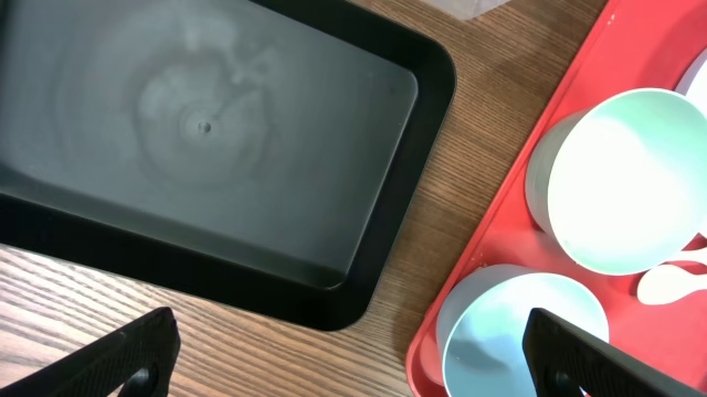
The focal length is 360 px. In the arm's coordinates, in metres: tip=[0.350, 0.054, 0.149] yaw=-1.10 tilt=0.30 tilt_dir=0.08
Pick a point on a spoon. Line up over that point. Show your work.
Spoon: pixel (668, 282)
Spot straight below the gripper: (326, 207)
Gap right in the image ≈ 0.278 m
Gap up in the image ≈ -0.066 m
Image right, in the arm's axes = (cos(yaw), sin(yaw)) = (cos(-1.10), sin(-1.10)) = (0.454, -0.891)
Image up, in the arm's axes = (-sin(yaw), cos(yaw)) = (0.891, 0.454)
Move = gap right × image right + gap up × image up = 0.278 × (0.454, -0.891) + (-0.066) × (0.891, 0.454) = (0.067, -0.278) m
Goal = tip + move = (0.350, 0.054) + (0.067, -0.278) = (0.417, -0.224) m
Length of the move = √(0.067² + (-0.278)²) = 0.286 m
Already lined up (within 0.02 m)? 0.286 ≥ 0.02, so no
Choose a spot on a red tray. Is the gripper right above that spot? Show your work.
Red tray: pixel (646, 40)
Spot straight below the gripper: (326, 207)
Gap right in the image ≈ 0.230 m
Gap up in the image ≈ 0.119 m
Image right, in the arm's axes = (cos(yaw), sin(yaw)) = (cos(-1.10), sin(-1.10)) = (0.454, -0.891)
Image up, in the arm's axes = (-sin(yaw), cos(yaw)) = (0.891, 0.454)
Move = gap right × image right + gap up × image up = 0.230 × (0.454, -0.891) + 0.119 × (0.891, 0.454) = (0.210, -0.151) m
Goal = tip + move = (0.350, 0.054) + (0.210, -0.151) = (0.560, -0.097) m
Length of the move = √(0.210² + (-0.151)²) = 0.259 m
Lined up (within 0.02 m)? 0.259 ≥ 0.02, so no
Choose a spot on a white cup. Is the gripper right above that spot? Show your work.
White cup: pixel (616, 175)
Spot straight below the gripper: (326, 207)
Gap right in the image ≈ 0.218 m
Gap up in the image ≈ 0.022 m
Image right, in the arm's axes = (cos(yaw), sin(yaw)) = (cos(-1.10), sin(-1.10)) = (0.454, -0.891)
Image up, in the arm's axes = (-sin(yaw), cos(yaw)) = (0.891, 0.454)
Move = gap right × image right + gap up × image up = 0.218 × (0.454, -0.891) + 0.022 × (0.891, 0.454) = (0.119, -0.184) m
Goal = tip + move = (0.350, 0.054) + (0.119, -0.184) = (0.469, -0.130) m
Length of the move = √(0.119² + (-0.184)²) = 0.219 m
Lined up (within 0.02 m)? 0.219 ≥ 0.02, so no
